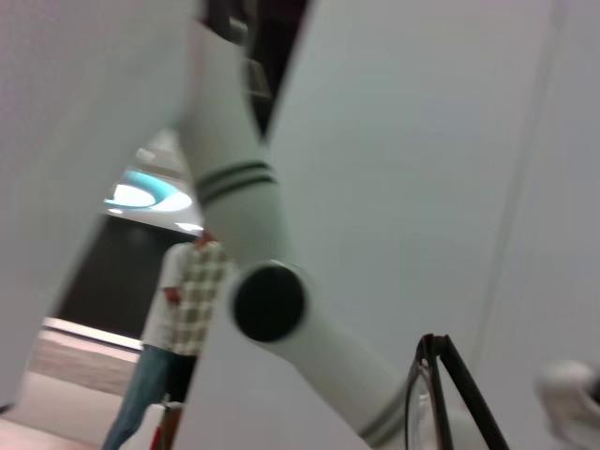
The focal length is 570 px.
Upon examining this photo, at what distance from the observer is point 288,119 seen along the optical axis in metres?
0.89

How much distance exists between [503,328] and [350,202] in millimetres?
272

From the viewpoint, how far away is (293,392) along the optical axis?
76.2 centimetres

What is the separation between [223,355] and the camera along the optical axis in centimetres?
78.7

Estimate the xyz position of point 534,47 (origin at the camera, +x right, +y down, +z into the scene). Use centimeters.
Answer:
(35.7, -28.0, 89.5)

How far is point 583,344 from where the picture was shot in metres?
0.74

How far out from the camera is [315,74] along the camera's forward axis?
914 mm

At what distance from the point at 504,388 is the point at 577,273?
19.0 centimetres

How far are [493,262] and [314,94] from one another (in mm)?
376

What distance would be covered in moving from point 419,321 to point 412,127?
298mm

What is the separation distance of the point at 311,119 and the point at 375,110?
10.0 cm

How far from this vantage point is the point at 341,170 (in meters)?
0.85

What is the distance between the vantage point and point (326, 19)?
37.20 inches

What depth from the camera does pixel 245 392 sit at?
2.514 ft

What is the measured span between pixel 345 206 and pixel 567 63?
41.4 cm

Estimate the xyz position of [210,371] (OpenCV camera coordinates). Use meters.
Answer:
(-0.132, 0.200, 0.783)

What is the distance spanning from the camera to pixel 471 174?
836 mm

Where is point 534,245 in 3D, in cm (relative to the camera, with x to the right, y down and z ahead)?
(31.7, 2.6, 79.3)
